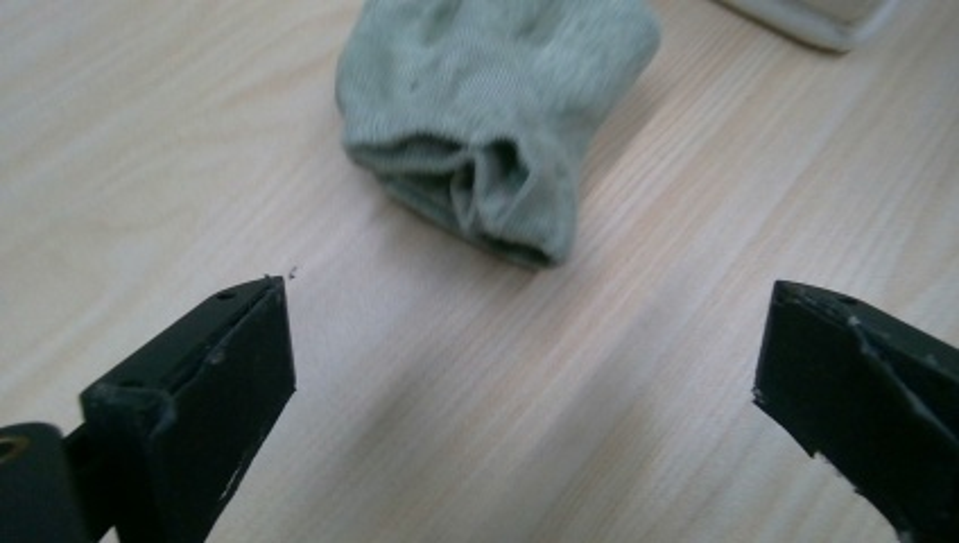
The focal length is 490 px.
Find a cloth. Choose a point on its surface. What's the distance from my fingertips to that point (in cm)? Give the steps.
Where the fingertips would meet: at (521, 304), depth ≈ 11.4 cm
Cloth: at (498, 111), depth ≈ 11.3 cm
Forward = object depth - fingertip depth = 11.3 - 11.4 = -0.1 cm
Right of the fingertips ≈ -0.5 cm
Down from the fingertips ≈ -4.4 cm
Total distance = √(forward² + right² + down²) = √((-0.1)² + (-0.5)² + (-4.4)²) = 4.4 cm
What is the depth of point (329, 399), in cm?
12.4
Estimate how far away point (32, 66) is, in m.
0.163
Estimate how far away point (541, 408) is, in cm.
12.4
